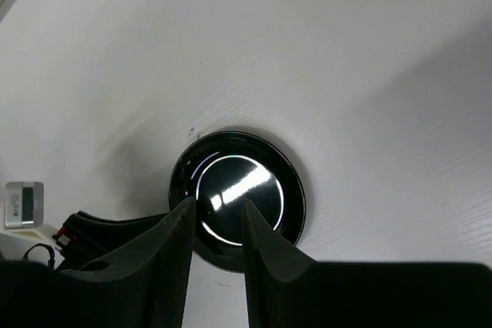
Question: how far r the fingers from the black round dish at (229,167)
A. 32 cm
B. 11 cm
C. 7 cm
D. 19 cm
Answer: D. 19 cm

